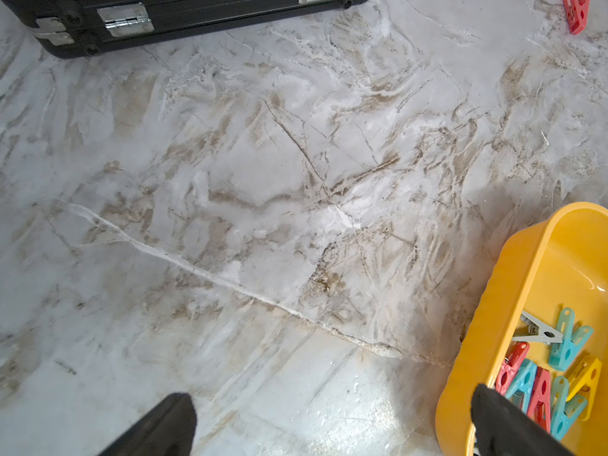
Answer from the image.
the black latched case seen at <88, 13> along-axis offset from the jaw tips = 7.6 in
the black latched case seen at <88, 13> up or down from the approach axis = up
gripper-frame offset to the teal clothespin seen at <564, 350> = 8.6 in to the right / 5.0 in down / 5.5 in forward
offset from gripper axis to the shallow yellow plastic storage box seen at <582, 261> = 10.1 in to the right / 2.7 in down
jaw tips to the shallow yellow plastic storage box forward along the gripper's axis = 7.7 in
